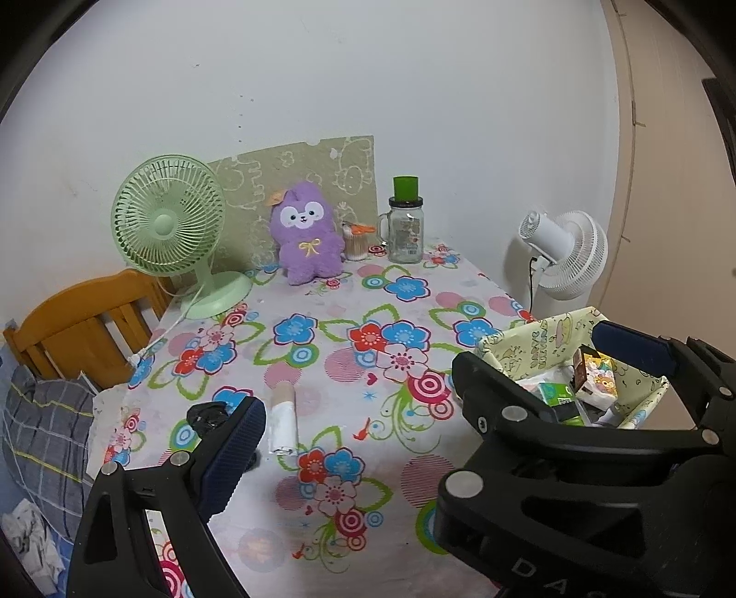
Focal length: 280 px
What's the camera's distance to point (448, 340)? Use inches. About 16.0in.
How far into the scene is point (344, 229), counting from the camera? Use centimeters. It's roughly 62.5cm from the lens.
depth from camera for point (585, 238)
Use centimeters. Point (585, 238) sits about 60.7cm away.
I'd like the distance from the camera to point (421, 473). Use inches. I'd estimate 9.9in.
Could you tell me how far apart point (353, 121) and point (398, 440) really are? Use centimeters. Just about 64.3cm.
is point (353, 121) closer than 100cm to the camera yes
